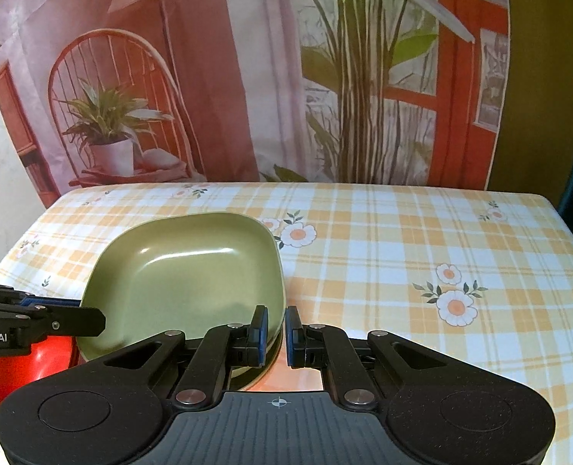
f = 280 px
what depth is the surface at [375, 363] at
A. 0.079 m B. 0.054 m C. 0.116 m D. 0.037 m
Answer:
A
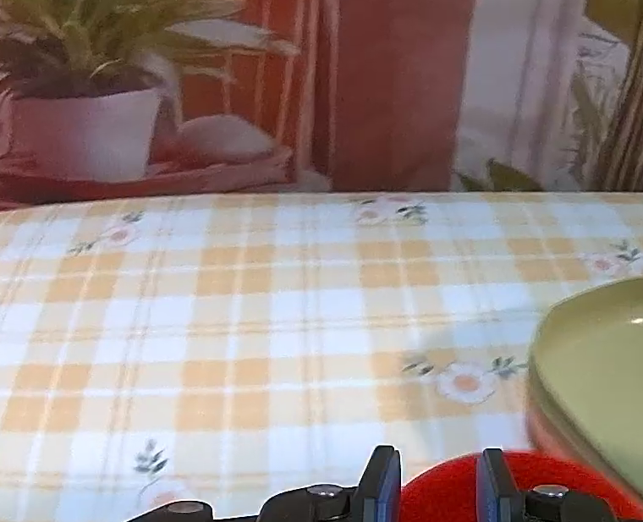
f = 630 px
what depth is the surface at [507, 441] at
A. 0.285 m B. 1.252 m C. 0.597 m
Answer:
A
